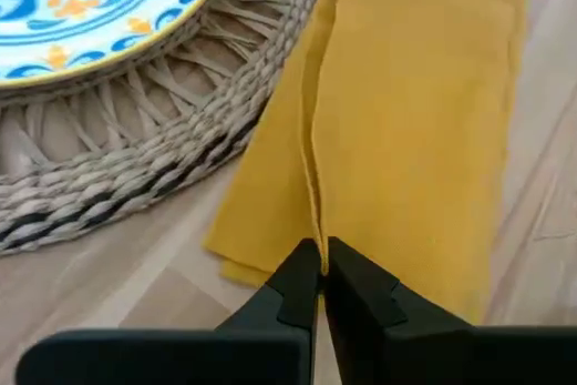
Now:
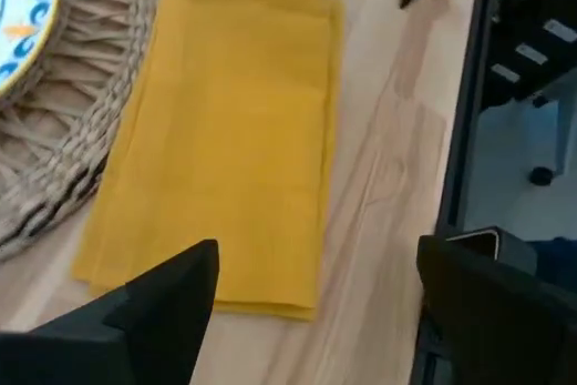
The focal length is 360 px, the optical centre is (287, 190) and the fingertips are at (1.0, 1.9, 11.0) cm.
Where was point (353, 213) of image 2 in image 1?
[519, 244]
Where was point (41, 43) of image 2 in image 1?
out of view
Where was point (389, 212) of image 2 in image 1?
[563, 256]
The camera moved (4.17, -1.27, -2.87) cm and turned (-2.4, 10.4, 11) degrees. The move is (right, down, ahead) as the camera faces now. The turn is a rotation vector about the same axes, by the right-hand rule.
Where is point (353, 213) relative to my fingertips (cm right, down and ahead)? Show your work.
In image 1: (519, 244)
Lens distortion: small
With the camera's turn undone = (519, 244) rotated by (2.4, -10.4, -11) degrees = (439, 189)
Parallax in x = 439 - 353 = 86 px
Pixels from centre = 439 - 287 = 152 px
Depth = (focal length * move right - pixels from centre * move ahead) / parallax = (360 * 4.17 - 152 * (-2.87)) / 86 = (1501.2 - (-436.24)) / 86 = 1937.44 / 86 = 22.5 cm
Right of the camera = (x - centre x) * depth / focal length = (353 - 287) * 22.5 / 360 = 4.1 cm
Down from the camera = (y - centre y) * depth / focal length = (213 - 190) * 22.5 / 360 = 1.4 cm
From the fingertips = (right, down, depth) - fingertips = (4.1, 1.4, 22.5) - (1.0, 1.9, 11.0) = (3.1, -0.5, 11.5) cm
Would the fingertips close on that exact spot? no
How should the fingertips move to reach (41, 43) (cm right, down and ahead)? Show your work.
In image 1: out of view, so can't triangulate
Estimated depth ≈ 17.7 cm
Right of the camera ≈ -12.3 cm
Down from the camera ≈ -7.3 cm
From the fingertips = (right, down, depth) - fingertips = (-12.3, -7.3, 17.7) - (1.0, 1.9, 11.0) = (-13.3, -9.2, 6.7) cm
Would the fingertips close on that exact spot? no
